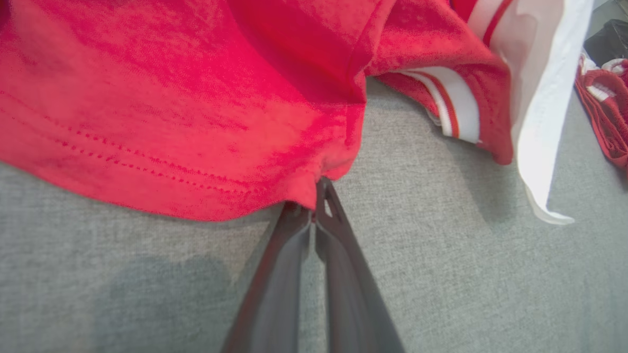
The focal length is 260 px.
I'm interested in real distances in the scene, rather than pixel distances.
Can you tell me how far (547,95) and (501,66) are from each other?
23mm

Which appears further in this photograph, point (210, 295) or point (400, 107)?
point (400, 107)

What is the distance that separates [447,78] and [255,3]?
96mm

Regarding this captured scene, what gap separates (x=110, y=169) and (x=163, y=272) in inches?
1.44

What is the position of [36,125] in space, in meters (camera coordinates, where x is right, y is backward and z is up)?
(-0.081, -0.068, 0.015)

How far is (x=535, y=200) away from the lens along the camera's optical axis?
0.12 meters

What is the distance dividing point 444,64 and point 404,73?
2.3cm

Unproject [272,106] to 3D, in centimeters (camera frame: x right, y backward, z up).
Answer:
(-1.8, -10.8, 3.0)

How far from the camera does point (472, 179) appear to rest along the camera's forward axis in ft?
0.50

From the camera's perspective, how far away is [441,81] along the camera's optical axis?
131 mm

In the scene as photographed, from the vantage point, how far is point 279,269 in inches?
2.55

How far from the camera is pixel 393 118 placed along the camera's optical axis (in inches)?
5.43

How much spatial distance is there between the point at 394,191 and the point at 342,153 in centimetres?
3.4

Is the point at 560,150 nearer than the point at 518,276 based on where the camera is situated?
No

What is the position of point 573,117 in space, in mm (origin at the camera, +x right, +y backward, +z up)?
(249, -245, 57)

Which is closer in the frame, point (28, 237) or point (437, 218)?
point (28, 237)

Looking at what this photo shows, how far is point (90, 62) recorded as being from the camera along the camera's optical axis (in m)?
0.07

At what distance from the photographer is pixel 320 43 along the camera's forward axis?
0.09 metres

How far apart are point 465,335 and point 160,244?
0.463 ft

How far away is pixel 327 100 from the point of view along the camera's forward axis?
0.385 ft

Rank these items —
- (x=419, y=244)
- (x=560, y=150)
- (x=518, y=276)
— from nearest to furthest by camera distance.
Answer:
(x=419, y=244) → (x=518, y=276) → (x=560, y=150)

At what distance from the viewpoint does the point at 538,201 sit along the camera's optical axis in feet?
0.40

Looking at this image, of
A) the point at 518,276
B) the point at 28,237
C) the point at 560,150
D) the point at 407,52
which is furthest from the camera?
the point at 560,150
